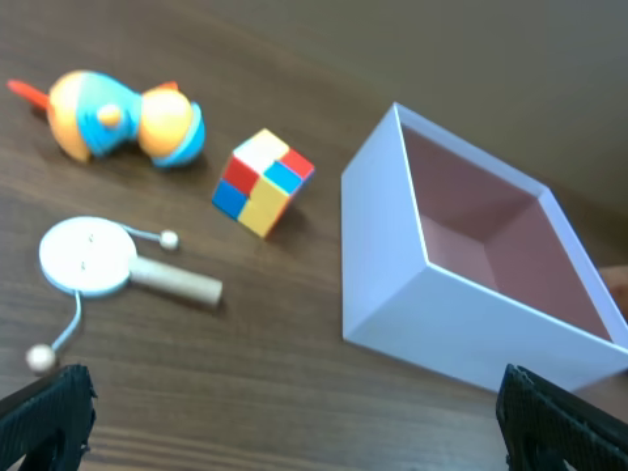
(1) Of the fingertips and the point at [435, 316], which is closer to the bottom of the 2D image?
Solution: the fingertips
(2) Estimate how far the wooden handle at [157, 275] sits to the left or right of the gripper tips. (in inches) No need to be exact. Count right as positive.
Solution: -3
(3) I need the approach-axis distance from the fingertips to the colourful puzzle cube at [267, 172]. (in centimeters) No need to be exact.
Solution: 22
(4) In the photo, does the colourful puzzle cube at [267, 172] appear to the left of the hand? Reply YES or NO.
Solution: YES
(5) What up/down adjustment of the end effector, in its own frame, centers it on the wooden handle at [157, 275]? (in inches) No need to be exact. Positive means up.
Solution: -2
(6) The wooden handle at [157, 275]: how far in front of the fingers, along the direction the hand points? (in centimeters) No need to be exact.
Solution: 14
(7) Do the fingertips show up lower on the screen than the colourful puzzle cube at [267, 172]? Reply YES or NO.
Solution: YES
